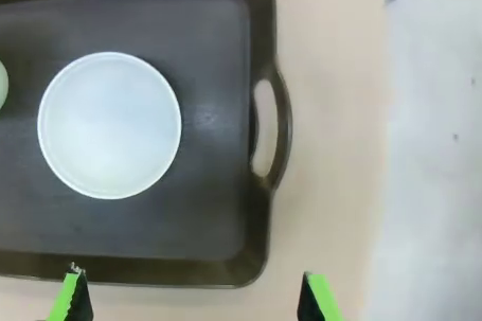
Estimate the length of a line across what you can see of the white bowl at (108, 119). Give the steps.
True size ≈ 11.7 cm
Edges: (109, 52), (109, 198)
Size in pixels = 198 - 52 = 146 px
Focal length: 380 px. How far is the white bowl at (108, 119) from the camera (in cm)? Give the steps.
Distance = focal length * true size / size in pixels = 380 * 11.7 / 146 = 30.5 cm
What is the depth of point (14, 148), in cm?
34.5
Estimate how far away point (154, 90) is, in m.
0.32
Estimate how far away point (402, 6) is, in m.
1.15
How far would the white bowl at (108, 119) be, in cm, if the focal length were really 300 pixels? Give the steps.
Distance = focal length * true size / size in pixels = 300 * 11.7 / 146 = 24.0 cm
